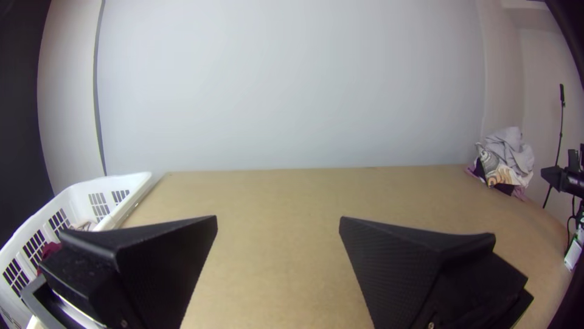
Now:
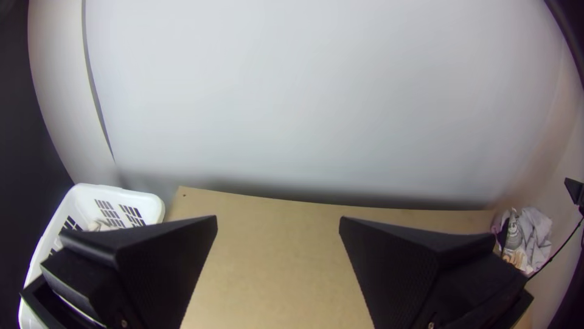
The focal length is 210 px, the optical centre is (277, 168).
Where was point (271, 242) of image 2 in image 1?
[244, 188]
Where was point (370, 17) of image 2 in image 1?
[293, 29]
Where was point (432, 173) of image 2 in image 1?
[386, 141]
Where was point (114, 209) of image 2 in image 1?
[105, 200]
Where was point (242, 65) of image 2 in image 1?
[213, 76]
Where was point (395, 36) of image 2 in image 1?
[313, 37]
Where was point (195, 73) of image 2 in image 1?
[180, 86]
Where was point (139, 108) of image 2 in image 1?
[134, 121]
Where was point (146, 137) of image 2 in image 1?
[139, 148]
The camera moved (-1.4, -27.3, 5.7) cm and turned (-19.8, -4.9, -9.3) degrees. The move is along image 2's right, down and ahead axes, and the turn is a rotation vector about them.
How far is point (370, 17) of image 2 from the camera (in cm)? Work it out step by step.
In image 1: (293, 29)
Lens distortion: too large to triangulate
Depth ≈ 31.0 cm
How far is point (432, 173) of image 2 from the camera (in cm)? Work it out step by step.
In image 1: (386, 141)
Lens distortion: too large to triangulate
Depth ≈ 54.4 cm
